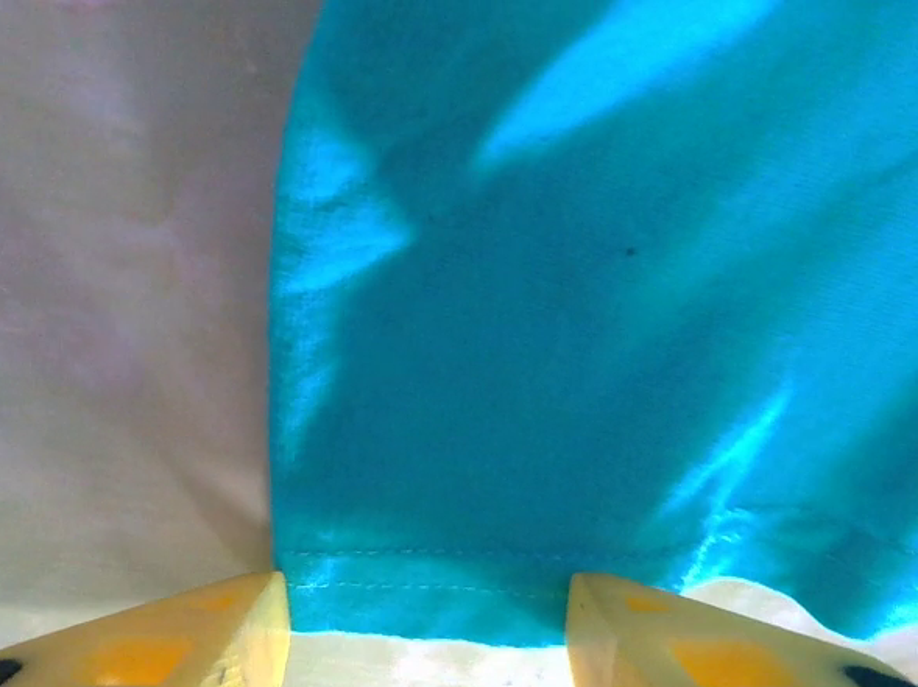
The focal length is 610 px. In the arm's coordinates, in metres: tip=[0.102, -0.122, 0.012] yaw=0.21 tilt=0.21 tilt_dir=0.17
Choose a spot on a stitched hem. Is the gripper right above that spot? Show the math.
Stitched hem: at (435, 569)
Going straight down, the gripper lands at: (426, 564)
Error right in the picture ~ 0.000 m
Error up in the picture ~ 0.002 m
Picture right, in the arm's axes = (cos(yaw), sin(yaw)) = (cos(0.21), sin(0.21)) = (0.978, 0.208)
Picture up, in the arm's axes = (-sin(yaw), cos(yaw)) = (-0.208, 0.978)
Move = error right * picture right + error up * picture up = 0.000 * (0.978, 0.208) + 0.002 * (-0.208, 0.978) = (0.000, 0.002) m
New position = tip + move = (0.102, -0.122) + (0.000, 0.002) = (0.102, -0.120) m
Distance to move = sqrt(0.000**2 + 0.002**2) = 0.002 m
Lined up (within 0.02 m)? 0.002 < 0.02, so yes
